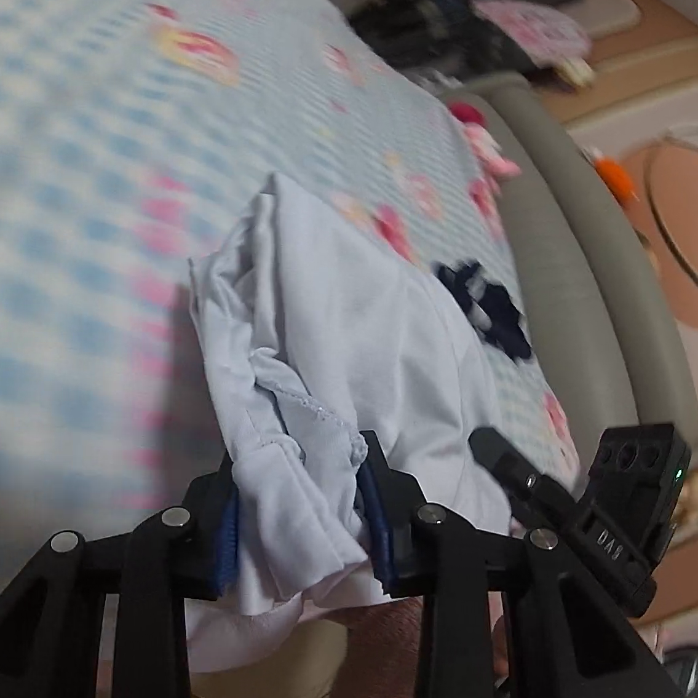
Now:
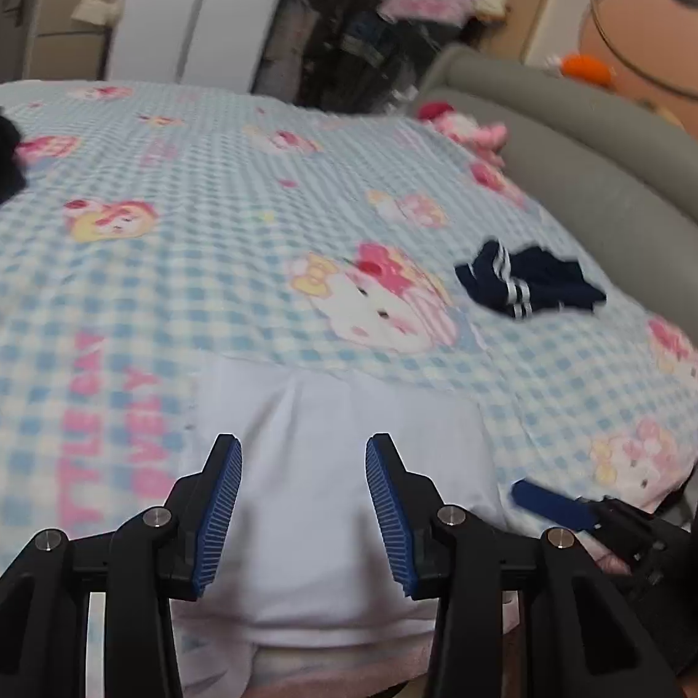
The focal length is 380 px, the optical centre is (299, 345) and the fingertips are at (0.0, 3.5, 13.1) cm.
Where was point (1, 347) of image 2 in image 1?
[60, 137]
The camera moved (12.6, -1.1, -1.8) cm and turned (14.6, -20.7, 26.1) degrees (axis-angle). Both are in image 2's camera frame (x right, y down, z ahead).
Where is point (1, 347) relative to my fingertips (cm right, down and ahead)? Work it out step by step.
In image 1: (60, 137)
Lens distortion: too large to triangulate
Estimated depth ~ 20.1 cm
Right of the camera ~ -20.4 cm
Down from the camera ~ 0.2 cm
From the fingertips = (right, down, depth) - fingertips = (-20.4, 0.2, 20.1) - (0.0, 3.5, 13.1) = (-20.4, -3.3, 7.0) cm
Would the fingertips close on that exact spot? no
